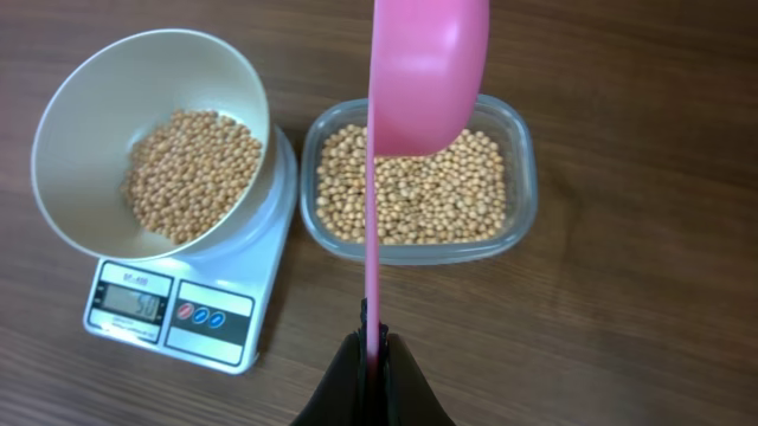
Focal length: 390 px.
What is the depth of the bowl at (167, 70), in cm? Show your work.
Physical size ~ 16.2 cm
Edge pixels: (131, 35), (169, 254)
Size in the image = sqrt((169 - 131)**2 + (254 - 35)**2) = 222 px
Distance = focal length * physical size / size in the image = 390 * 16.2 / 222 = 28.5 cm
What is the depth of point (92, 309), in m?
0.32
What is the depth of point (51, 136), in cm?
27.2
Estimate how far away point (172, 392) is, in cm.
31.4
